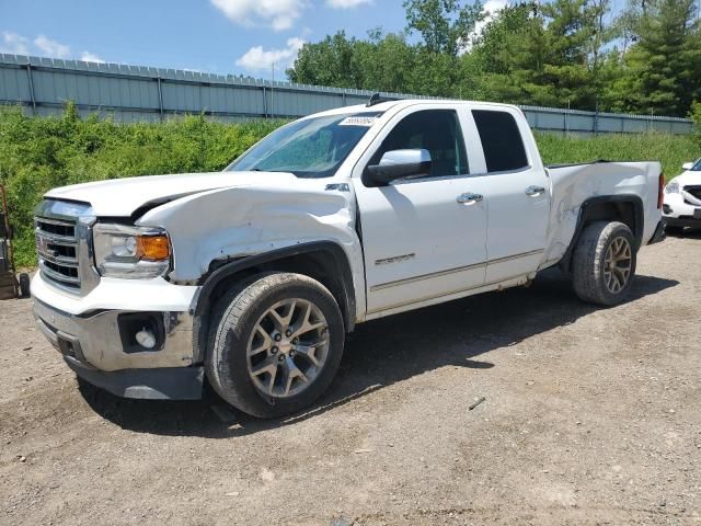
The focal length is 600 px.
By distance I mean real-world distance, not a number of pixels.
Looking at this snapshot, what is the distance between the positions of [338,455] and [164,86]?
48.6ft

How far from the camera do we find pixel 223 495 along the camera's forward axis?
9.18 ft

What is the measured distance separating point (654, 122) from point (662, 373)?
3458cm

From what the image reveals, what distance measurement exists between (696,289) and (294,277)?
5201 mm

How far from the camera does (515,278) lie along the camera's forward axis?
505 centimetres

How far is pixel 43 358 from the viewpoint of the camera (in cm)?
473

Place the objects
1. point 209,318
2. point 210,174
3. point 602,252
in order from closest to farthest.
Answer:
point 209,318
point 210,174
point 602,252

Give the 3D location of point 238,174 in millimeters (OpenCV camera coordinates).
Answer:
(-763, -599, 4090)

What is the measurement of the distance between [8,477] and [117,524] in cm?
83

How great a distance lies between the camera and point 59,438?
341 centimetres

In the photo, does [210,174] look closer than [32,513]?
No

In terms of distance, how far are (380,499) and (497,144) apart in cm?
316

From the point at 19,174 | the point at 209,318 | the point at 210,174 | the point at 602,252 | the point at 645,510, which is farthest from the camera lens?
the point at 19,174

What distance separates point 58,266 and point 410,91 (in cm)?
5851

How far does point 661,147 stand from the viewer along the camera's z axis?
26.9m

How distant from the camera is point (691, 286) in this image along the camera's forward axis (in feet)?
22.3

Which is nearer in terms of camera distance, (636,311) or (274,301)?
(274,301)

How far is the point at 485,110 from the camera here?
4945 mm

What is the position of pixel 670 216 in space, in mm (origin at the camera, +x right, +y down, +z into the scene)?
(5525, -803, 10375)

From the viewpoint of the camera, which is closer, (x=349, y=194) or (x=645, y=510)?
(x=645, y=510)

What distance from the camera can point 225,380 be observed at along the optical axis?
129 inches

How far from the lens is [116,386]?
129 inches

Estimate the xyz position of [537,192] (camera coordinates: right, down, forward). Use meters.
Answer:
(1.55, -0.59, 4.98)
